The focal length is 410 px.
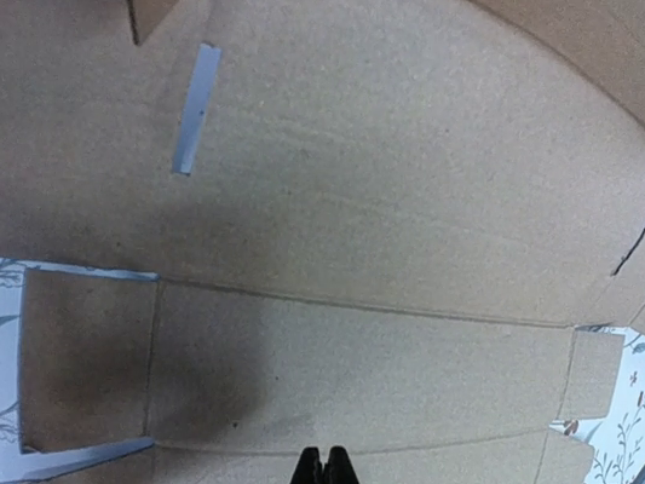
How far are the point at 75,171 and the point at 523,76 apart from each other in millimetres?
112

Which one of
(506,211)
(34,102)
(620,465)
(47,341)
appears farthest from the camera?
(620,465)

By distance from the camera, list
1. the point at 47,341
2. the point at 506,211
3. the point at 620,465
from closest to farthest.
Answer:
the point at 47,341 < the point at 506,211 < the point at 620,465

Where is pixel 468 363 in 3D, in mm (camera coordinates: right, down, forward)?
(54, 45, 141)

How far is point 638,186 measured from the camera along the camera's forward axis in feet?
0.408

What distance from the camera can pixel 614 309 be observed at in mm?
168

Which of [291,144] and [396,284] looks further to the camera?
[396,284]

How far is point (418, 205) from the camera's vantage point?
11.1cm

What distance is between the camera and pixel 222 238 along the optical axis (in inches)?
4.02

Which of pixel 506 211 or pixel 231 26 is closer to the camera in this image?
pixel 231 26

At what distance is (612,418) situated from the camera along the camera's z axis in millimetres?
190

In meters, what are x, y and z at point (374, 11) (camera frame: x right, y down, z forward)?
(0.011, -0.050, 0.079)

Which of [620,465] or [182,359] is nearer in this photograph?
[182,359]

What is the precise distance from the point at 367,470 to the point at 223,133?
0.116m

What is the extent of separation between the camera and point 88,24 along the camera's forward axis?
0.216 ft

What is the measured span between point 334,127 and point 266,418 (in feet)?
0.274

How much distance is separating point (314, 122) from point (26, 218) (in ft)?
0.242

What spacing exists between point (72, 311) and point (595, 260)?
0.608 feet

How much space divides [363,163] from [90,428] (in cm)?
10.4

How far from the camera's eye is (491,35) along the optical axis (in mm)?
85

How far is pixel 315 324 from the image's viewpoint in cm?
11.9

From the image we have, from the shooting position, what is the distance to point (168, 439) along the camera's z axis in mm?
103

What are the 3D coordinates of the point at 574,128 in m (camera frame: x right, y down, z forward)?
(0.076, -0.035, 0.106)
